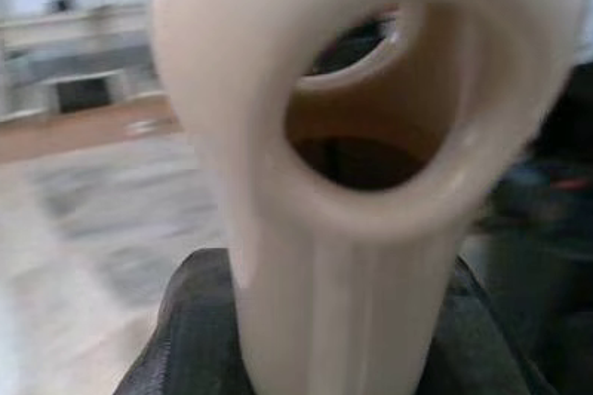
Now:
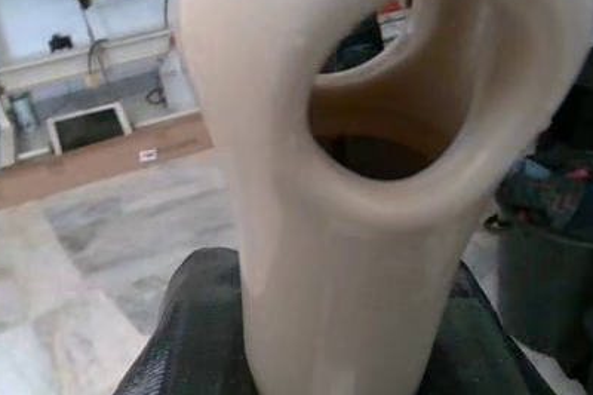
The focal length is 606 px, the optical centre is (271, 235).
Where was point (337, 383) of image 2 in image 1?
moved
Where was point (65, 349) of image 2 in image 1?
[40, 311]
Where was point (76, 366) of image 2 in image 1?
[50, 328]
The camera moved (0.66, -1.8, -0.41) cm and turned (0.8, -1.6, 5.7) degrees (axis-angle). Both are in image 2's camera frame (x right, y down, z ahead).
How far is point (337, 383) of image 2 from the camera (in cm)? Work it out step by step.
Same point in image 1: it moved, so can't triangulate
Depth ≈ 6.3 cm
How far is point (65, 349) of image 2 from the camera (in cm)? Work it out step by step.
Same point in image 1: (40, 311)
Lens distortion: small
Corrected for the turn = (40, 311) rotated by (-0.8, 1.6, -5.7) degrees = (68, 340)
Shift in y = 340 - 349 = -9 px, too small to triangulate
Depth ≈ 121.4 cm
